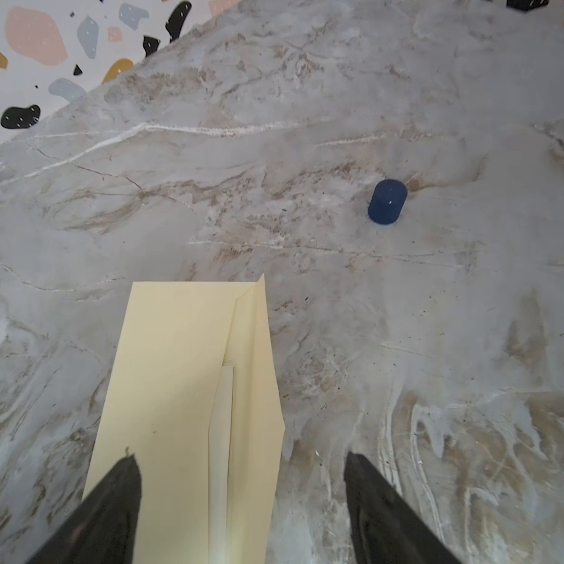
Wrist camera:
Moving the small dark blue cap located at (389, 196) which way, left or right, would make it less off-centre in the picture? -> left
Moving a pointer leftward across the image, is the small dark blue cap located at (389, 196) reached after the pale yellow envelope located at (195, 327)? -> no
